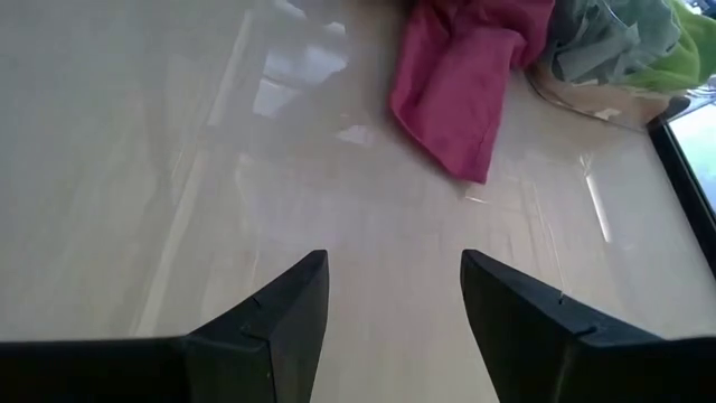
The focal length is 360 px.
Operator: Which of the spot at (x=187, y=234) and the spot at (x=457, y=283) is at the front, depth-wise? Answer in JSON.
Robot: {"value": "spot at (x=187, y=234)"}
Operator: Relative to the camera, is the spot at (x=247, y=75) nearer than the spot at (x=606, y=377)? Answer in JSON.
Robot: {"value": false}
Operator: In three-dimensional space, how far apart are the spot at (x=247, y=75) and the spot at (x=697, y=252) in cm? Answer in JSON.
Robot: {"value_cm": 53.2}
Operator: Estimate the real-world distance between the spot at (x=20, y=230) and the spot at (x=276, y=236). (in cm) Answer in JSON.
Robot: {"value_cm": 12.0}
